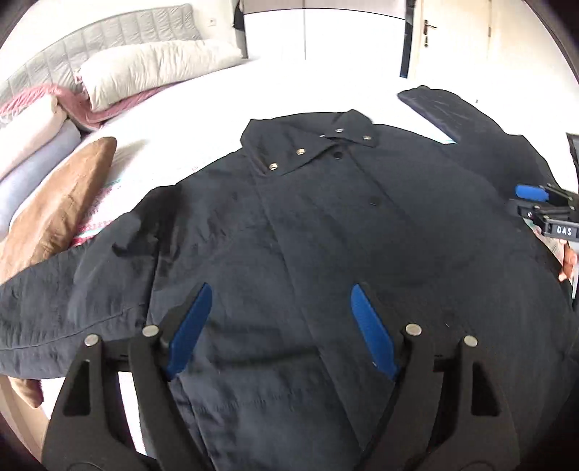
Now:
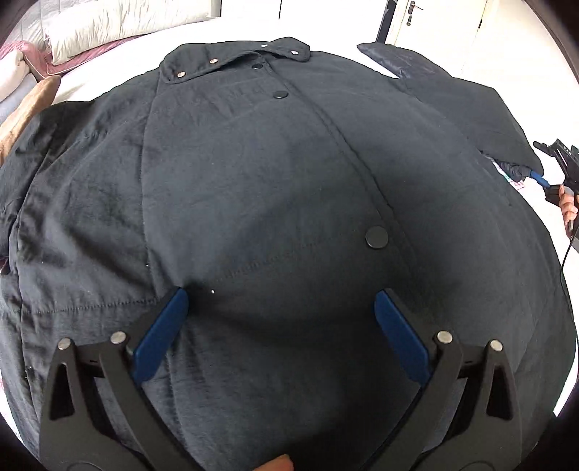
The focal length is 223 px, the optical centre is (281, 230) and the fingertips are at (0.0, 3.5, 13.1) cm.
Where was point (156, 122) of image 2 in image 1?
[282, 230]
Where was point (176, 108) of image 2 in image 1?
[293, 215]
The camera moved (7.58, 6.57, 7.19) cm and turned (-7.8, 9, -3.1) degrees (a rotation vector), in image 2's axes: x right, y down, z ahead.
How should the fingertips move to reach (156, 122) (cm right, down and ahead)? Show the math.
In image 1: (282, 230)
Lens distortion: too large to triangulate
Depth ≈ 16.0 cm
Right of the camera ≈ -11.3 cm
Down from the camera ≈ -9.7 cm
Offset = (right, down, depth) − fingertips = (-11.3, -9.7, 16.0) − (0.0, 3.5, 13.1) = (-11.3, -13.2, 2.9) cm
Would the fingertips close on that exact spot? no
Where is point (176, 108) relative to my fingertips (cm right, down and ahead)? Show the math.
In image 1: (293, 215)
Lens distortion: too large to triangulate
Depth ≈ 17.0 cm
Right of the camera ≈ -9.9 cm
Down from the camera ≈ -11.5 cm
Offset = (right, down, depth) − fingertips = (-9.9, -11.5, 17.0) − (0.0, 3.5, 13.1) = (-9.9, -15.0, 3.9) cm
Would the fingertips close on that exact spot? no
